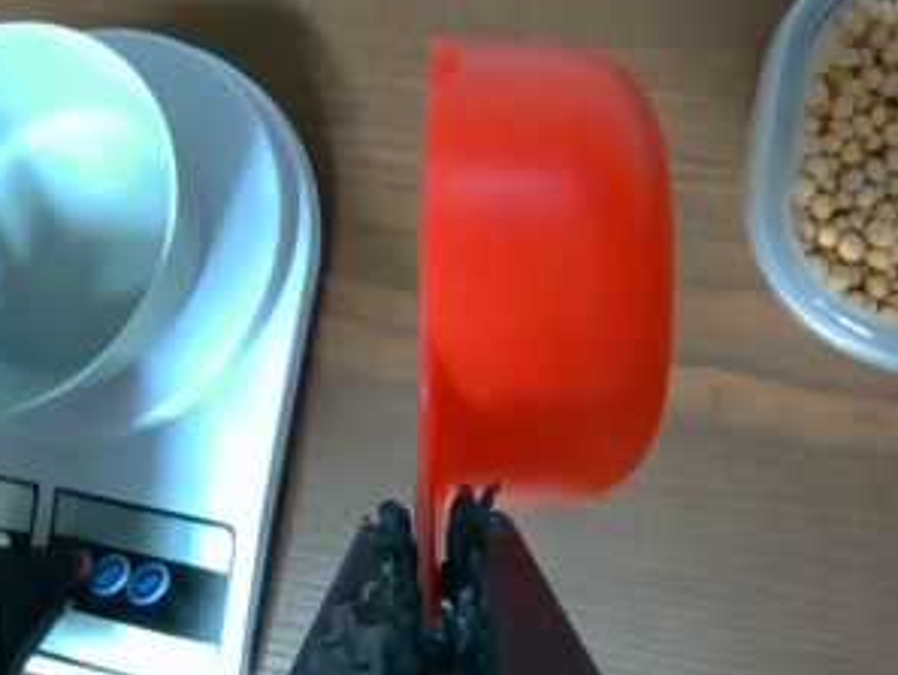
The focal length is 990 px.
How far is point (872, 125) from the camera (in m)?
0.265
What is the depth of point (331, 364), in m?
0.342
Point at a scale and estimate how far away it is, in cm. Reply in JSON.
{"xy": [131, 470], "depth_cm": 32.5}
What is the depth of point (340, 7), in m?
0.372
